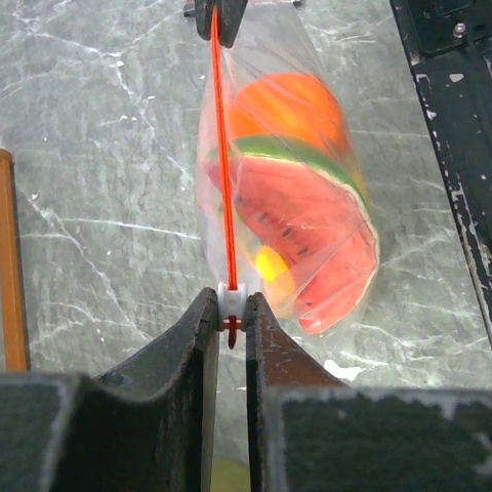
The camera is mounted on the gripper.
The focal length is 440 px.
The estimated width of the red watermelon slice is 0.058 m.
